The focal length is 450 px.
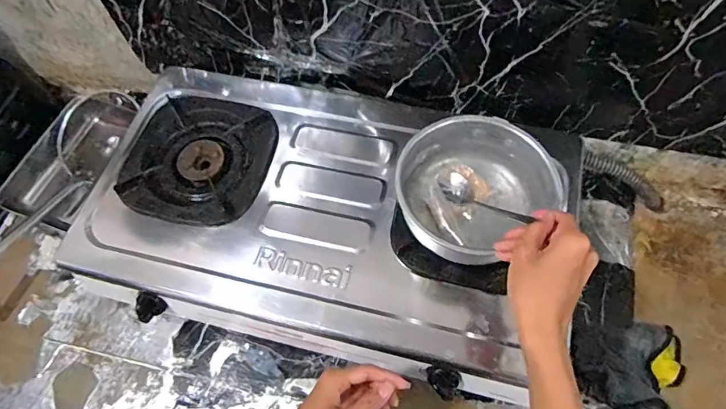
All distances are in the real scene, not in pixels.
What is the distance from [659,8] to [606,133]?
218 mm

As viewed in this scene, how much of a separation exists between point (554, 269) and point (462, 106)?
392 millimetres

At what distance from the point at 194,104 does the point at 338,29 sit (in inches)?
10.09

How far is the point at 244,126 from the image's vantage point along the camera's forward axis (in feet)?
2.339

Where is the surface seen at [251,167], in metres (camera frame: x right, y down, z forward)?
(-0.170, -0.056, 0.693)

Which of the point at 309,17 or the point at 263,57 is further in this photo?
the point at 263,57

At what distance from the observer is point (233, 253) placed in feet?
2.043

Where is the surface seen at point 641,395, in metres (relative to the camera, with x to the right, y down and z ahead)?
(0.371, 0.254, 0.585)

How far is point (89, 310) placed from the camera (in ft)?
2.351

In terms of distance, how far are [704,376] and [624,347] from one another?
13.6 cm

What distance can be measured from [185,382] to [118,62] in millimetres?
580

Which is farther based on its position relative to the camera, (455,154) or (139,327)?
(139,327)

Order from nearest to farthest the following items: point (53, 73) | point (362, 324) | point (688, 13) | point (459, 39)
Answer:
point (688, 13) → point (459, 39) → point (362, 324) → point (53, 73)

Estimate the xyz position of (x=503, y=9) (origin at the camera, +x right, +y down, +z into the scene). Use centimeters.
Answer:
(17.2, -23.8, 56.1)

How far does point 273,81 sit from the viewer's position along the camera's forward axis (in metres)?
0.781

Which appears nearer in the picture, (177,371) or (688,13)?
(688,13)

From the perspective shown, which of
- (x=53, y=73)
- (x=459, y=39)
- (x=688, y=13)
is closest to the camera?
(x=688, y=13)

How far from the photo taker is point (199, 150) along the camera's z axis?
0.712 metres

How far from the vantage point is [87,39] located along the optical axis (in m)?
0.814

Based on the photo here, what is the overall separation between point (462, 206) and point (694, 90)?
0.338 metres

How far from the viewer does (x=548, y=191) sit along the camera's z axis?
57.2 centimetres

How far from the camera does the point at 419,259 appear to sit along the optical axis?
589 mm

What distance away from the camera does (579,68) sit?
0.601 meters
